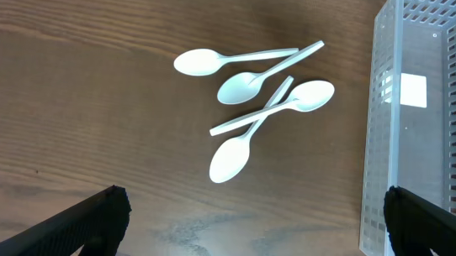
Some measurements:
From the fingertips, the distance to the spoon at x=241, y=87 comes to 0.27m.
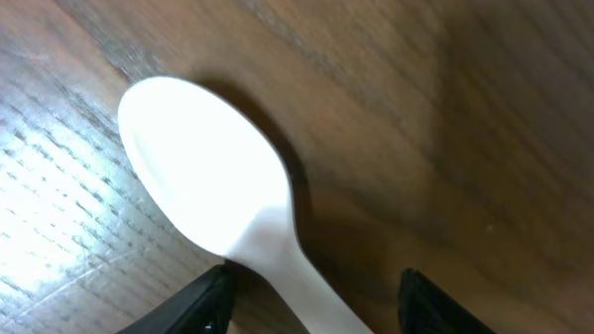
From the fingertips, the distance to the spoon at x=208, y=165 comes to 0.05m.
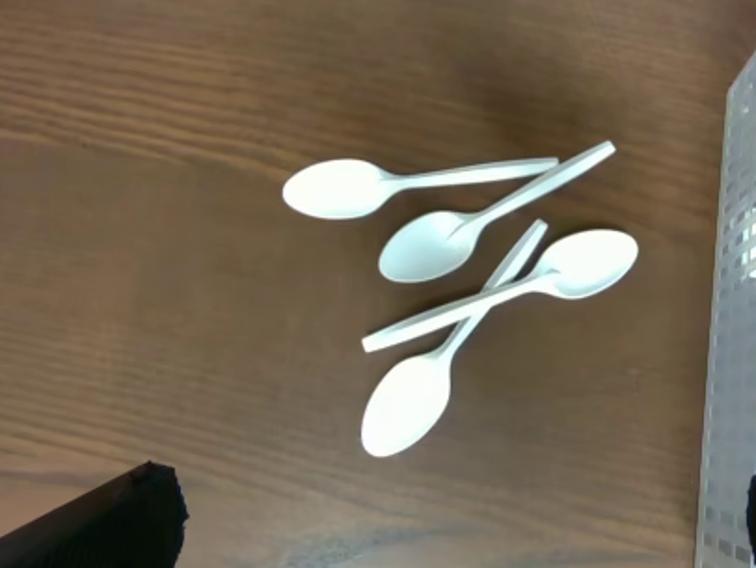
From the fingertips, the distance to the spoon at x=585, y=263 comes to 0.28m.
